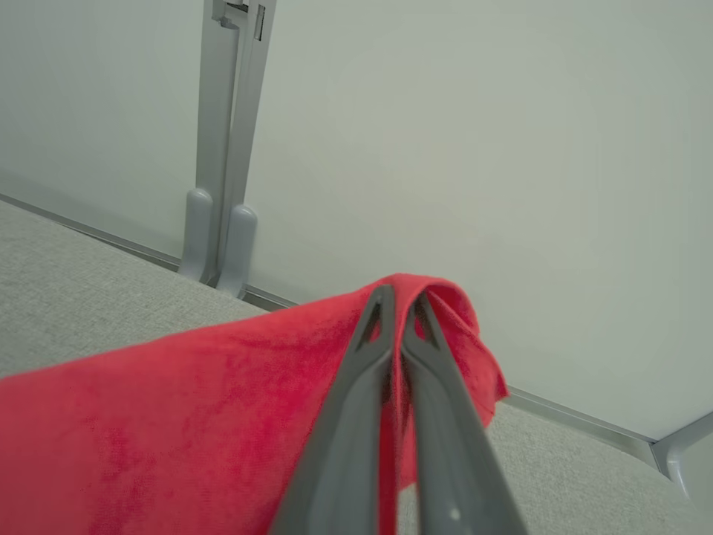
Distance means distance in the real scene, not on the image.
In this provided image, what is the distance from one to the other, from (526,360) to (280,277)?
0.46 metres

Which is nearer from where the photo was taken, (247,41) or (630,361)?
(247,41)

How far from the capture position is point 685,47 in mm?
333

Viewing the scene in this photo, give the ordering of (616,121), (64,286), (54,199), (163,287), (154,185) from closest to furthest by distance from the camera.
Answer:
1. (64,286)
2. (163,287)
3. (616,121)
4. (154,185)
5. (54,199)

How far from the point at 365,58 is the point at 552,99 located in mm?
214

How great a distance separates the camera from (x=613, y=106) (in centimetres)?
37.9

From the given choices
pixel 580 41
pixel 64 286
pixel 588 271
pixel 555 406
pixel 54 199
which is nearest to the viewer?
pixel 64 286

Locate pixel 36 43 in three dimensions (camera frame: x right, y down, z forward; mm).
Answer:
(-412, -288, 472)

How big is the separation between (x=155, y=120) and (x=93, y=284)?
0.33 m

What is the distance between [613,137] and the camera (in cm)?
39.8

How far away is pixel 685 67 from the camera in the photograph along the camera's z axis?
0.34 meters

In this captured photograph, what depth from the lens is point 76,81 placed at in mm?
493

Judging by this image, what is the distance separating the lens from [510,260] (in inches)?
20.45

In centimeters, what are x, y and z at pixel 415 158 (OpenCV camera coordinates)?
(7.5, -13.9, 46.1)

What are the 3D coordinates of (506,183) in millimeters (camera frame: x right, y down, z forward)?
(191, -108, 456)

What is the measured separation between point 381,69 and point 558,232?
1.018ft

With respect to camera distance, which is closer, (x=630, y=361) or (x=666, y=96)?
(x=666, y=96)

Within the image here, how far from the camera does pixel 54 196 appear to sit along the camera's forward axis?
2.030 feet

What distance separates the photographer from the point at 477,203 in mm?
479

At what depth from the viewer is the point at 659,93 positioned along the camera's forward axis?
36.2cm

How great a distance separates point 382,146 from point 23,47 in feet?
1.60

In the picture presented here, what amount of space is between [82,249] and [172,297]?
0.08 meters
